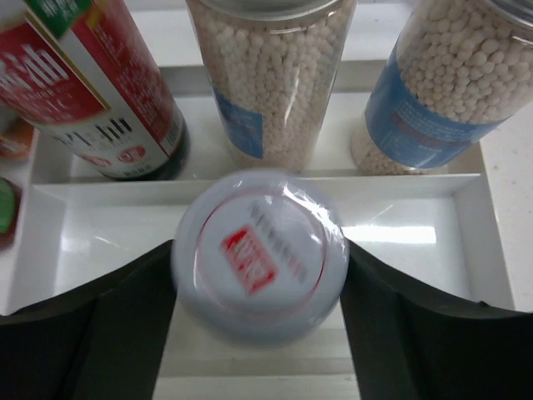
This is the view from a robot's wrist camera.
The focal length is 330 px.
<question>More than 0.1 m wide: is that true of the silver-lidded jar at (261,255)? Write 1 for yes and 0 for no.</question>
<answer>0</answer>
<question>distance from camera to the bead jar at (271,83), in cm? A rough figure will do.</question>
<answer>12 cm</answer>
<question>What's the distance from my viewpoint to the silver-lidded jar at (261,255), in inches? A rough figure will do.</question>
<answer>4 in</answer>
